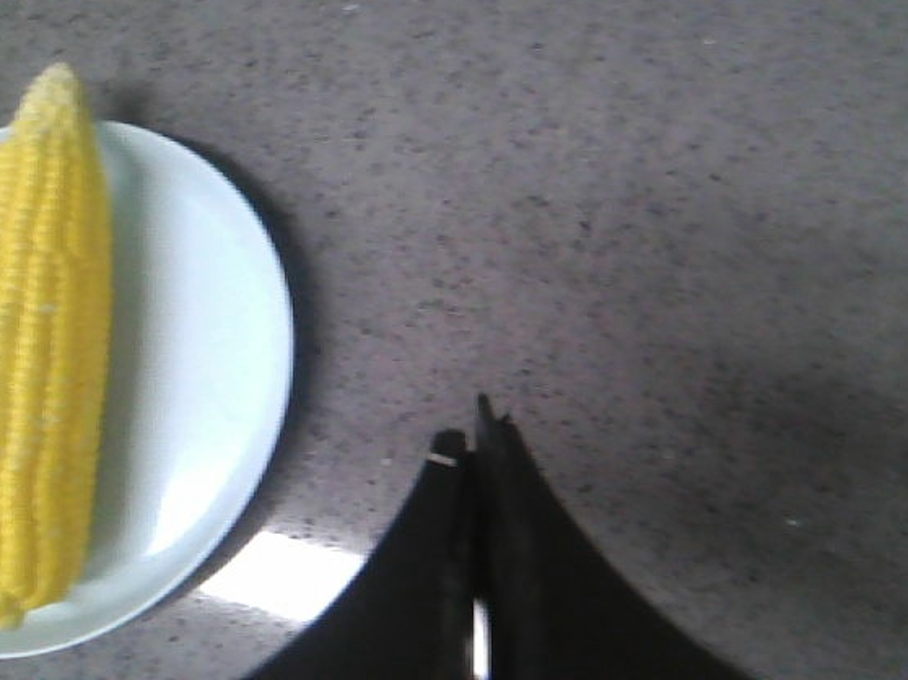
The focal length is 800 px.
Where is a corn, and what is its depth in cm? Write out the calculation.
Location: (34, 296)
Edge pixels: (30, 87), (30, 609)
Size in the image = 609 - 87 = 522 px
Actual size ≈ 17.0 cm
Depth = focal length × actual size / size in the image = 800 × 17.0 / 522 = 26.1 cm
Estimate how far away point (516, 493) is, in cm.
9.2
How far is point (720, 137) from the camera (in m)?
0.298
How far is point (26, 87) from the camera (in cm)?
32.5
